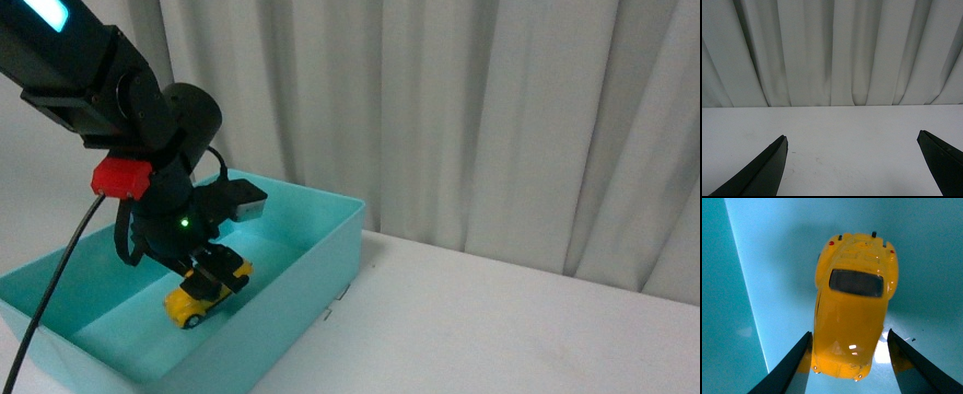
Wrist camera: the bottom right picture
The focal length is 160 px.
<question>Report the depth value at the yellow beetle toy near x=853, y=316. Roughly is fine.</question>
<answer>8 cm</answer>
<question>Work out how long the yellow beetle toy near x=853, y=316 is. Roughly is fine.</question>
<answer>9 cm</answer>
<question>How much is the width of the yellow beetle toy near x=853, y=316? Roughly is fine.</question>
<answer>4 cm</answer>
